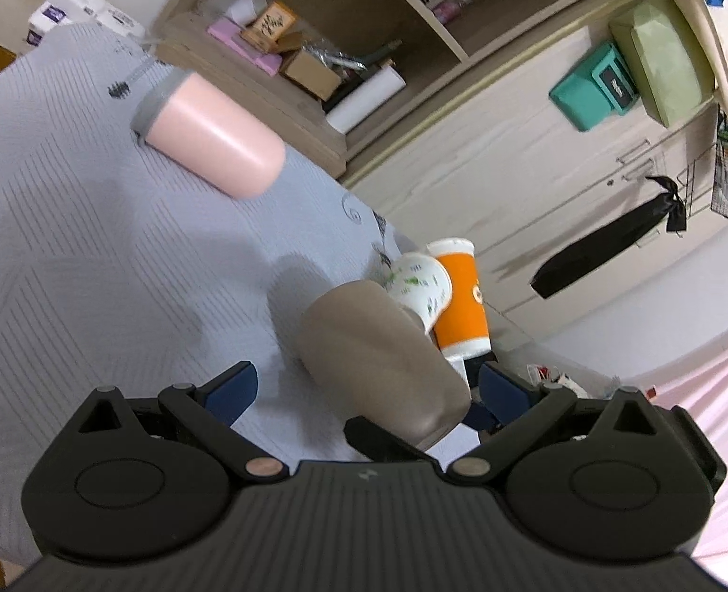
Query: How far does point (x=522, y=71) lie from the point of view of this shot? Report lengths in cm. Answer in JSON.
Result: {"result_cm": 47.2}
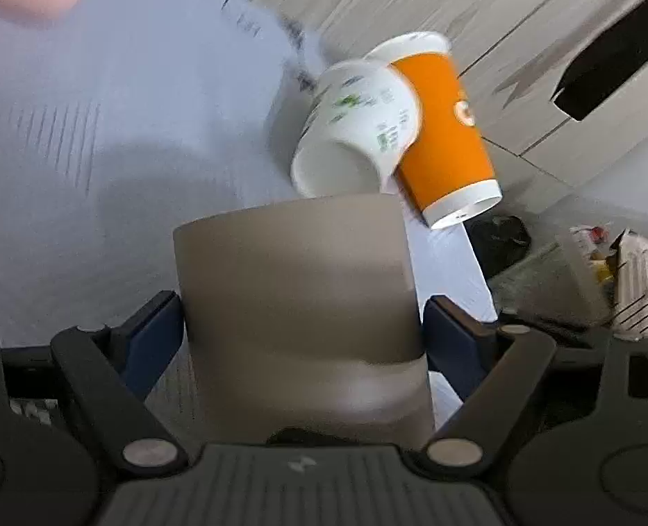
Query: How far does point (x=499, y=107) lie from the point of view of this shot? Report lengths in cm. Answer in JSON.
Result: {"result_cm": 90.8}
